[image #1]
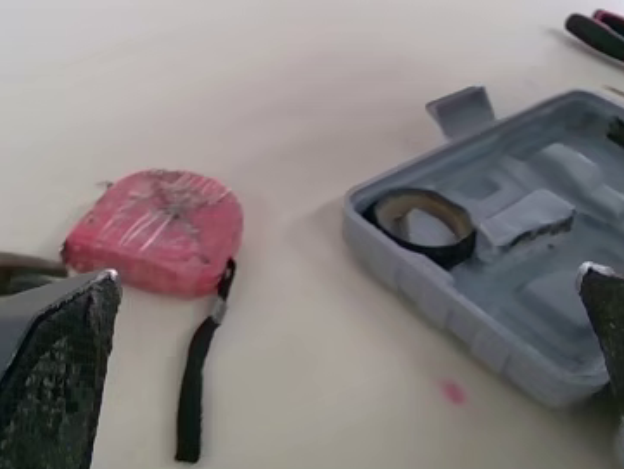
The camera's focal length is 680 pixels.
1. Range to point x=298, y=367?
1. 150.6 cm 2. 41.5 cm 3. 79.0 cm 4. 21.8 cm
4. 21.8 cm
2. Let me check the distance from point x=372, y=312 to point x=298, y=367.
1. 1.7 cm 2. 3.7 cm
2. 3.7 cm
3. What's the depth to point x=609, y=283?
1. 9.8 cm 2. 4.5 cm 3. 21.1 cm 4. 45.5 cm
1. 9.8 cm
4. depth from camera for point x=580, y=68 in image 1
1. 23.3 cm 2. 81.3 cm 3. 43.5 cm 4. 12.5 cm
3. 43.5 cm
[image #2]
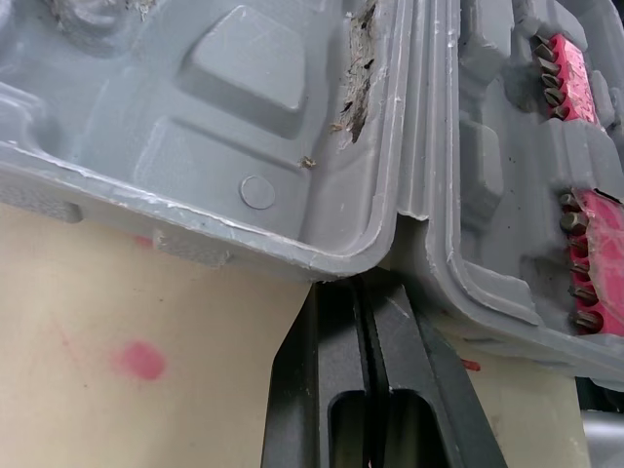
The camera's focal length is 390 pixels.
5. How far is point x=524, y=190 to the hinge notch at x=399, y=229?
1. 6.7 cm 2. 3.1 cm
1. 6.7 cm
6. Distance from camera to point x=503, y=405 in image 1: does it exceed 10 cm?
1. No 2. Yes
2. Yes
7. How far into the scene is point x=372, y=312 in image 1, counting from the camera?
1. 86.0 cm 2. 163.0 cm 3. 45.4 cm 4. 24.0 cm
4. 24.0 cm
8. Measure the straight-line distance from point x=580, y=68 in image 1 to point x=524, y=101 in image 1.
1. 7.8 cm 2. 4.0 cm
1. 7.8 cm
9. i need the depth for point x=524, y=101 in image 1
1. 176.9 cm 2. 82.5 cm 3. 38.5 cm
3. 38.5 cm
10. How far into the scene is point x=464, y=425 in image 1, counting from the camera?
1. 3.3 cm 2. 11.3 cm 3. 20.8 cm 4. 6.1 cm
3. 20.8 cm
